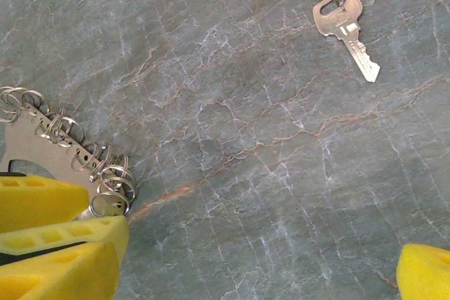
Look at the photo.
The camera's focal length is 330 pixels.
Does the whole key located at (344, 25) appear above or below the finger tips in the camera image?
above

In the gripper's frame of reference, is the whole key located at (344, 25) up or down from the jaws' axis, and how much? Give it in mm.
50mm up

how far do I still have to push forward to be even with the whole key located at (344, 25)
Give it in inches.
4.3in

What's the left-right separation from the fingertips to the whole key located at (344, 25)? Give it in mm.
45mm right

